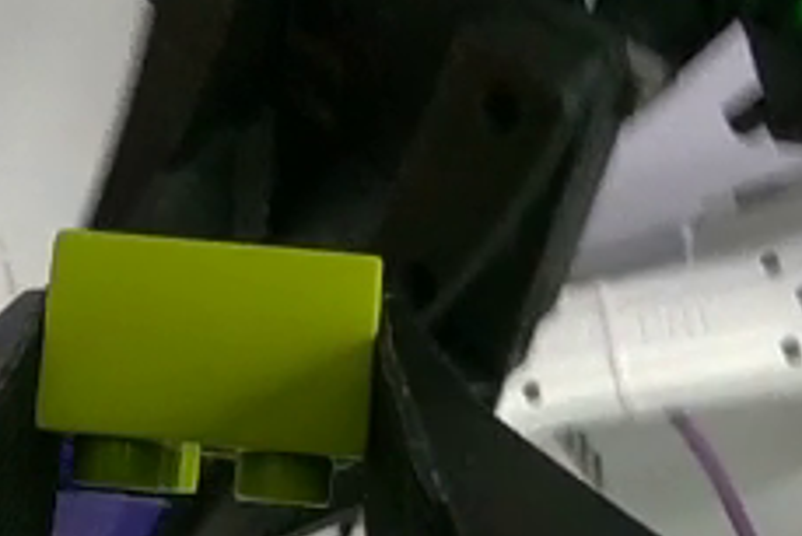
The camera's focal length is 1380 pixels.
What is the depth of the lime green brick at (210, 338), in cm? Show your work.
Actual size ≈ 1.8 cm
Edges: (202, 443), (219, 244)
Size in the image = √((219 - 202)² + (443 - 244)²) = 200 px
Distance from the camera = focal length × actual size / size in the image = 1380 × 1.8 / 200 = 12.4 cm
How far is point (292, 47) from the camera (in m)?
0.24
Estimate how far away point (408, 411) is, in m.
0.11
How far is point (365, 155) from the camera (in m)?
0.24
